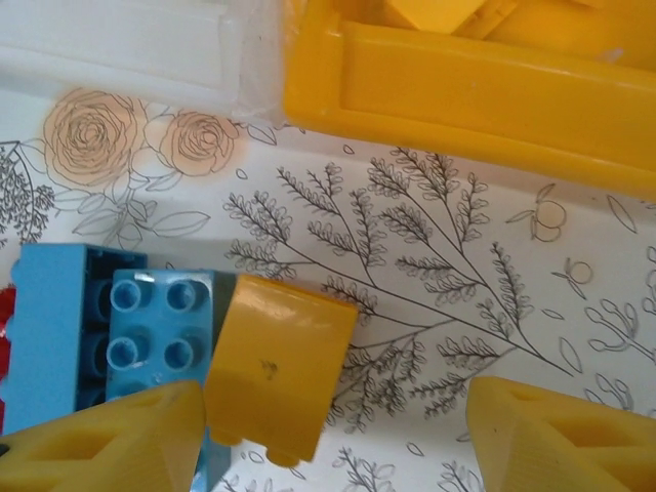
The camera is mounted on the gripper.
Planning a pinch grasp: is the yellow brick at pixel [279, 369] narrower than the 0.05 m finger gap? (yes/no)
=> yes
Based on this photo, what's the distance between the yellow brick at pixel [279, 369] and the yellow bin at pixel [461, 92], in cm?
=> 8.0 cm
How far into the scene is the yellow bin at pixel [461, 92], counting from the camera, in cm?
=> 9.4 cm
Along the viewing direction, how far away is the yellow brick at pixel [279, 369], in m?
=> 0.098 m
